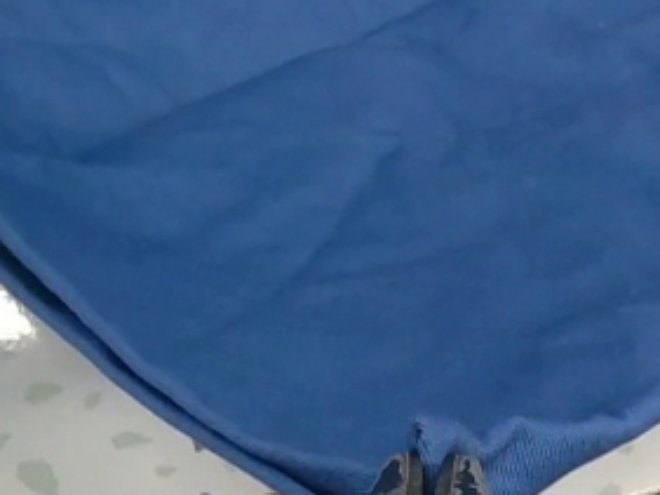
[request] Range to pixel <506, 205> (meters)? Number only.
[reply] 0.420
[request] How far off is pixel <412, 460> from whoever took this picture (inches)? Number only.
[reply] 5.4
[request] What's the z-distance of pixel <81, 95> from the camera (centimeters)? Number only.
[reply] 41.0
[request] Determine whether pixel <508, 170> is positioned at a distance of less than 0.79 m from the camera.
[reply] yes
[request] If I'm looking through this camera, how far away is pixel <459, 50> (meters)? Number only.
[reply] 0.442
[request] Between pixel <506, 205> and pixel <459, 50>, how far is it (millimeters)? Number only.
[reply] 80
